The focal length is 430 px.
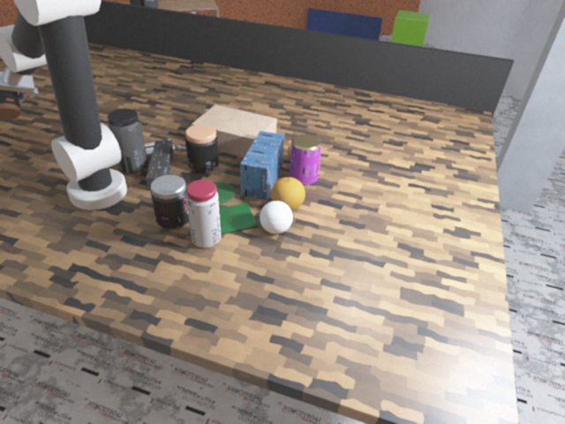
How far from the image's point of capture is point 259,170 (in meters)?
1.002

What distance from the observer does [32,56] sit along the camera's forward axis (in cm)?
99.3

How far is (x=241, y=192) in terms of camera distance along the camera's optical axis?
41.51 inches

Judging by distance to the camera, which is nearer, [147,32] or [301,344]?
[301,344]

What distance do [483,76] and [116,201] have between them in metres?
1.198

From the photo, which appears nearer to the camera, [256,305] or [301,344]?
[301,344]

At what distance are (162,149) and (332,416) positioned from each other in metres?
1.041

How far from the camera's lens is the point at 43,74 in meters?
1.568

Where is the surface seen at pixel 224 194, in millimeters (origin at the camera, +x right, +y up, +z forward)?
(-141, 42, 1055)

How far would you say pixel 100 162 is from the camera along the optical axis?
3.117 feet

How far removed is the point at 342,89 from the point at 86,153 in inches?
37.93

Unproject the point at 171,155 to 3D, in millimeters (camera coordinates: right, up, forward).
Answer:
(-298, 151, 1162)

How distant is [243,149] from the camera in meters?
1.178

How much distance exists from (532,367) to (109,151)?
5.476 ft

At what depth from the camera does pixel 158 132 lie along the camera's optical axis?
127.9cm

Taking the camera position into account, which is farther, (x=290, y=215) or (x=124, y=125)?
(x=124, y=125)

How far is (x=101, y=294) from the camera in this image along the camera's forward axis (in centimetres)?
81.1
